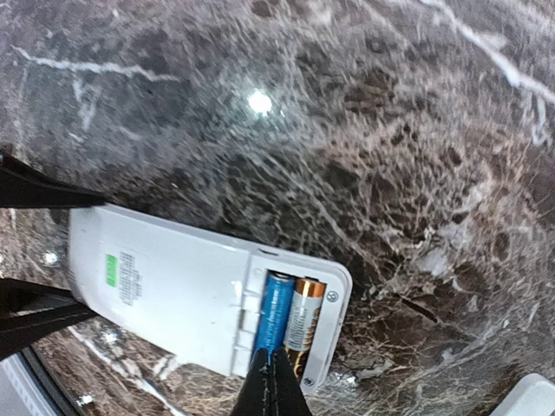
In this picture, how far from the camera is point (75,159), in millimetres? 154 millimetres
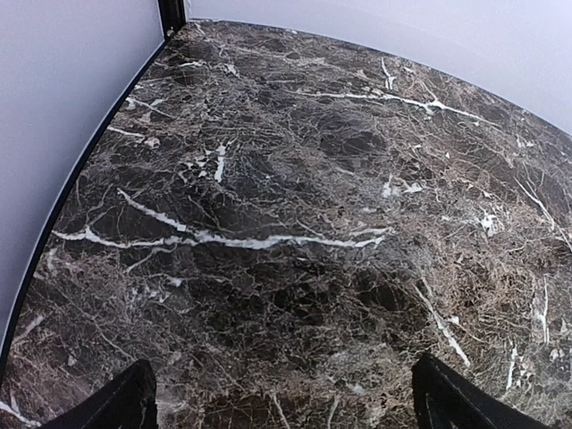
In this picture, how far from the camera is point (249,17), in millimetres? 399 millimetres
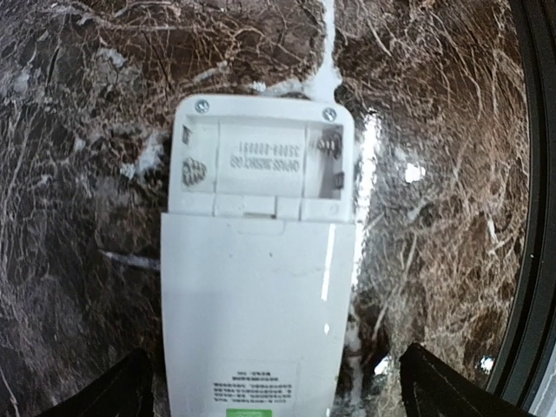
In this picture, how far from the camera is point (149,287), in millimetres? 96 millimetres
